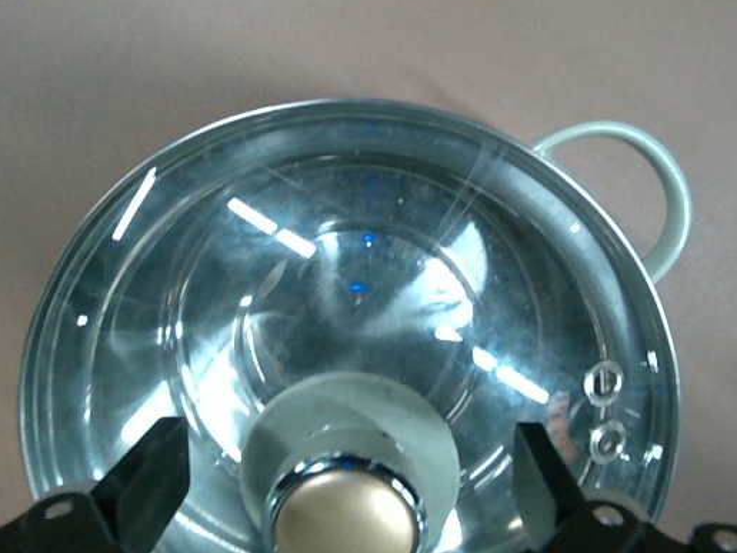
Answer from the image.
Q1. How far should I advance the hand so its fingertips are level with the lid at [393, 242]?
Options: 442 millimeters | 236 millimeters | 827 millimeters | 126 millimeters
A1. 126 millimeters

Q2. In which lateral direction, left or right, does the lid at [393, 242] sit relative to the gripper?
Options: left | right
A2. right

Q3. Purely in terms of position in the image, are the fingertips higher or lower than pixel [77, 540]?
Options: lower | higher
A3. higher

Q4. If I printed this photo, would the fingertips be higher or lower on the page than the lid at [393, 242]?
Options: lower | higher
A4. lower

